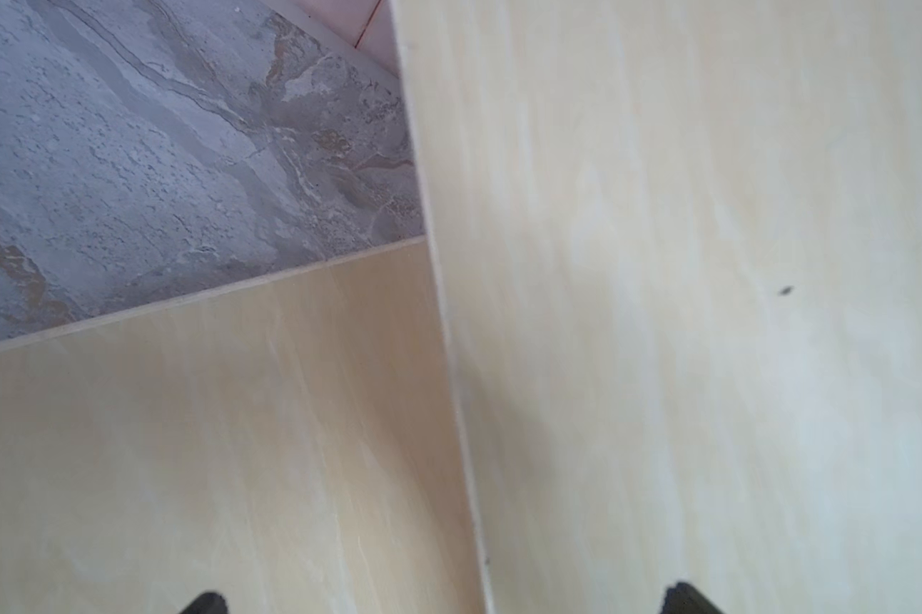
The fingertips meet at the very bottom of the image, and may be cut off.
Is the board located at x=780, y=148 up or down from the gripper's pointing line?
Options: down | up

up

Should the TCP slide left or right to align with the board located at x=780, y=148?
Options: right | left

right

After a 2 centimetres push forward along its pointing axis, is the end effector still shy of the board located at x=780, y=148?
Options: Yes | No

Yes

